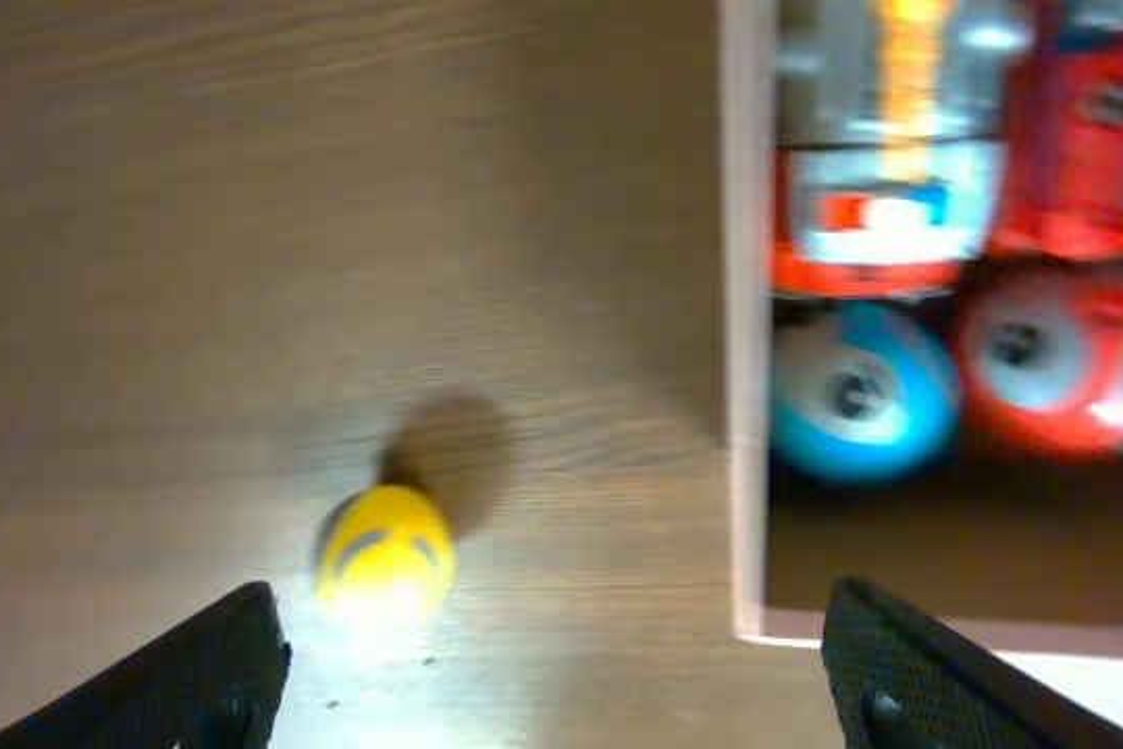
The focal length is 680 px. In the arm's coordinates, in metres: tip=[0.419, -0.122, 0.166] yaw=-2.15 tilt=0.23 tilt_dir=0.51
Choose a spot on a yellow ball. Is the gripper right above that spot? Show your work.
Yellow ball: at (385, 560)
Where the gripper would land: (653, 308)
Gap right in the picture ≈ -0.096 m
Gap up in the picture ≈ -0.096 m
Picture right, in the arm's axes = (cos(yaw), sin(yaw)) = (cos(-2.15), sin(-2.15)) = (-0.547, -0.837)
Picture up, in the arm's axes = (-sin(yaw), cos(yaw)) = (0.837, -0.547)
Move = gap right × picture right + gap up × picture up = -0.096 × (-0.547, -0.837) + (-0.096) × (0.837, -0.547) = (-0.028, 0.133) m
New position = tip + move = (0.419, -0.122) + (-0.028, 0.133) = (0.391, 0.011) m
Length of the move = √((-0.028)² + 0.133²) = 0.136 m
Lined up (within 0.02 m)? 0.136 ≥ 0.02, so no
